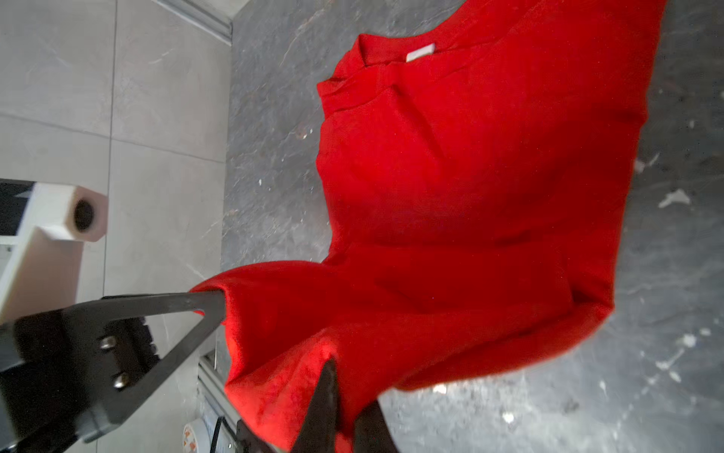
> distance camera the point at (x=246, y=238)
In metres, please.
0.468 metres
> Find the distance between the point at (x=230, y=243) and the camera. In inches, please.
20.1 inches
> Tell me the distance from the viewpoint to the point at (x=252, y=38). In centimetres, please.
46.8 centimetres
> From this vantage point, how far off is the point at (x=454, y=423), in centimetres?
21.6 centimetres
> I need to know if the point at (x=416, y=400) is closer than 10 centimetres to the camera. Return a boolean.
false
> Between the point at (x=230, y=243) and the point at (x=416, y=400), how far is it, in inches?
16.6 inches
